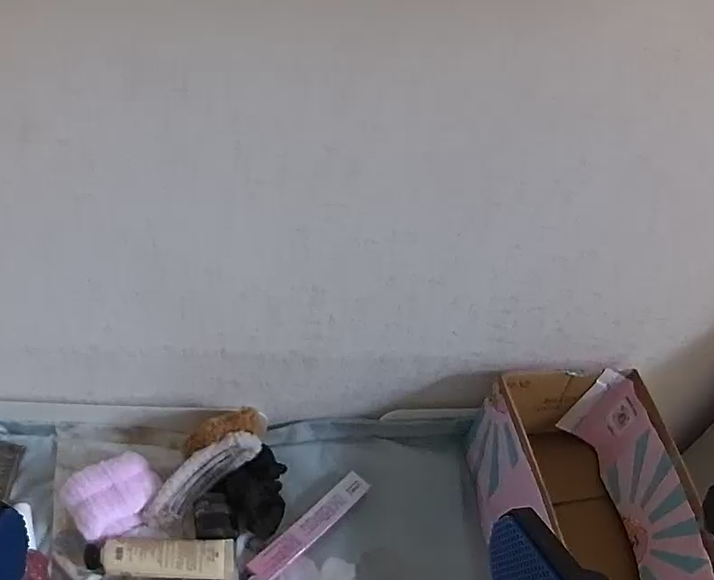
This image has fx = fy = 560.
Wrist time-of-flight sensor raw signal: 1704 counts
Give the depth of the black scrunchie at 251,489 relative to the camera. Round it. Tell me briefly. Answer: Its depth is about 42 cm.
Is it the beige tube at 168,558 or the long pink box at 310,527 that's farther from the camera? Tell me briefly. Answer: Looks like the long pink box.
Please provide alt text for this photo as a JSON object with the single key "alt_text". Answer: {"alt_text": "Assorted toiletries and soft accessories on a pale blue surface beside an open, patterned cardboard box, against a plain light wall."}
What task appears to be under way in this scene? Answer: Sorting or packing personal care items
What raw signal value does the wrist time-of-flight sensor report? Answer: 1704 counts
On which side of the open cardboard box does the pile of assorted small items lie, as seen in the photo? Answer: The pile of assorted small items lies to the left of the open cardboard box.
